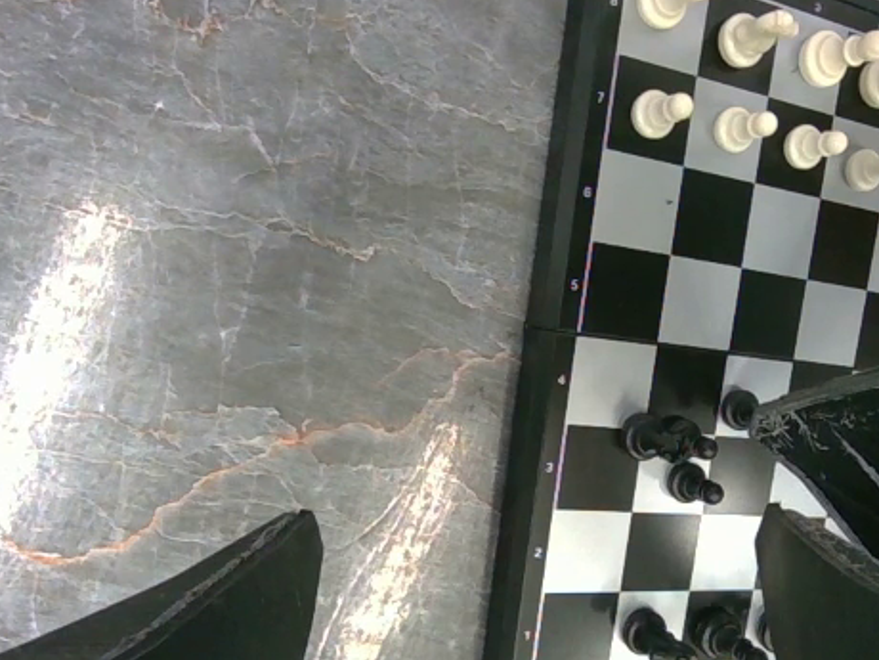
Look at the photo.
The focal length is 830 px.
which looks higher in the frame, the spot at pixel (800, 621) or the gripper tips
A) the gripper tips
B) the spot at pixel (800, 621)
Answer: A
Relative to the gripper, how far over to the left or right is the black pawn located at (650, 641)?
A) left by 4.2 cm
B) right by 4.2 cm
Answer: B
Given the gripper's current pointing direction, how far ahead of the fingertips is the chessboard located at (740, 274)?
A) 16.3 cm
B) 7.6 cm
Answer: A
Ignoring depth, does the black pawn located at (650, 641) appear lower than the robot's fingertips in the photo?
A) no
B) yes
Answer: B
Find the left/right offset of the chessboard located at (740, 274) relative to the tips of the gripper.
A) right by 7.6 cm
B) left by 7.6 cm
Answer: A
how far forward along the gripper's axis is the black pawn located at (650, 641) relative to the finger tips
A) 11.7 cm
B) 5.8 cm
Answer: B
